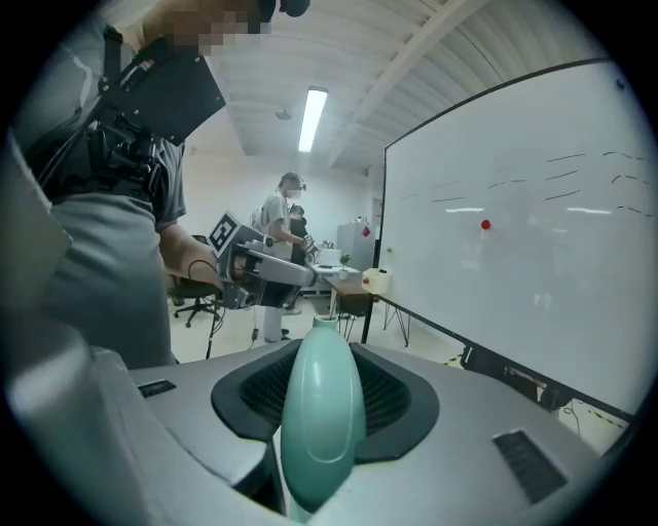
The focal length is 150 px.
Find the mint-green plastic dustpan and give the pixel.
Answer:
[321,411]

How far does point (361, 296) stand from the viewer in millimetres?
1354

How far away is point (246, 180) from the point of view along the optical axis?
312.9cm

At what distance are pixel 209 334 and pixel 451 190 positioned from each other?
2774 millimetres

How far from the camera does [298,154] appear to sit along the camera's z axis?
3.357 meters

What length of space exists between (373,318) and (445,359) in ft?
4.610

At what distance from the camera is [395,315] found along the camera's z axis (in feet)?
9.461

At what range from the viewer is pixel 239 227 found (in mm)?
227

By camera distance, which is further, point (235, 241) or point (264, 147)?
point (264, 147)

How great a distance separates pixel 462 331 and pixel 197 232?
14.157 feet

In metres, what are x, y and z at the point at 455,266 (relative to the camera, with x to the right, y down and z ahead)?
(0.508, 0.021, 0.505)

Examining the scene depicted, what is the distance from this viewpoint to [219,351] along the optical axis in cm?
147.0

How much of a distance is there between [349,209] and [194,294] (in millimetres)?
3629

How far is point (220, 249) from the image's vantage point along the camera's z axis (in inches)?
8.77

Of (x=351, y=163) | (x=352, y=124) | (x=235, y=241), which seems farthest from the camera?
(x=351, y=163)

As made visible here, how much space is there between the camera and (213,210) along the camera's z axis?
2.991 meters

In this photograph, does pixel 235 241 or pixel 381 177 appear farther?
pixel 381 177

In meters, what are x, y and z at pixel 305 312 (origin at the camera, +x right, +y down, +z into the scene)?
(-0.372, 0.974, 2.841)
